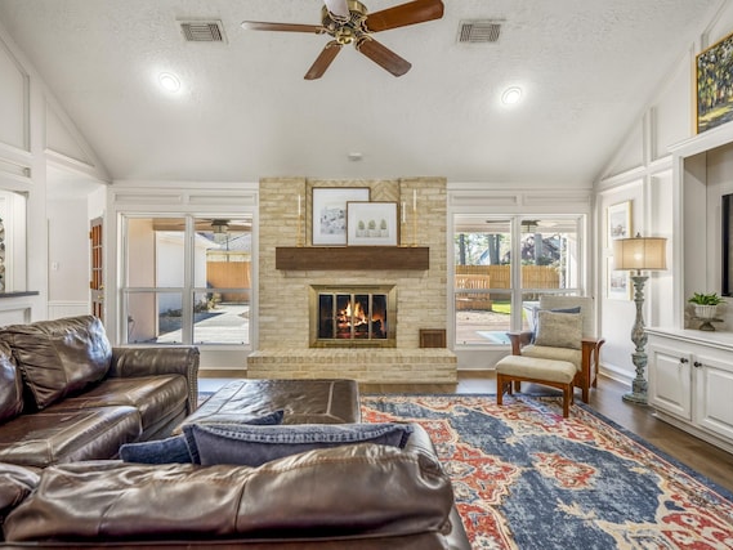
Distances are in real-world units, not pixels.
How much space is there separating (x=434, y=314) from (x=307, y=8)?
348 centimetres

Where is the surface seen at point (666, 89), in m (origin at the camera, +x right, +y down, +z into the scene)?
(2.88, -1.78, 3.69)

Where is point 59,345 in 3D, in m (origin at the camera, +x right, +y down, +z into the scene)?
(-1.97, 0.45, 2.46)

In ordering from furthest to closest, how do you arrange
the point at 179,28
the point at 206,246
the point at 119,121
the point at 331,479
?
the point at 206,246 → the point at 119,121 → the point at 179,28 → the point at 331,479

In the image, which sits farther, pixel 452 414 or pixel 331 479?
pixel 452 414

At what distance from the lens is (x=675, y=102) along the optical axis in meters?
3.61

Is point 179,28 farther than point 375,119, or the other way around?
point 375,119

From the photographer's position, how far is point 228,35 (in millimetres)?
3306

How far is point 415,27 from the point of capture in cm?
323

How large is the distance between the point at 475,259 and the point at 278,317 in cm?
269

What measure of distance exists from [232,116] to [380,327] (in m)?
2.98

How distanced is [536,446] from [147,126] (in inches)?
189

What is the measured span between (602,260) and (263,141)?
14.2 feet

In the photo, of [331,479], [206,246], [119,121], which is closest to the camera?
[331,479]

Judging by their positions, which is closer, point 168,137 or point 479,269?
point 168,137

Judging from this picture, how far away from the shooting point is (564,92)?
3800 mm

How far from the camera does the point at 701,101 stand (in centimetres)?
316

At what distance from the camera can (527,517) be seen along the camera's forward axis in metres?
1.98

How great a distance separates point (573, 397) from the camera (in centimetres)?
377

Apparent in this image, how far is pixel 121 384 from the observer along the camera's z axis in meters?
2.64

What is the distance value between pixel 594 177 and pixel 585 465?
3.71 metres

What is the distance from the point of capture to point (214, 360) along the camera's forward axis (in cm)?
493

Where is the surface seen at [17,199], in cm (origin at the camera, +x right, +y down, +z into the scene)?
(-324, -71, 355)
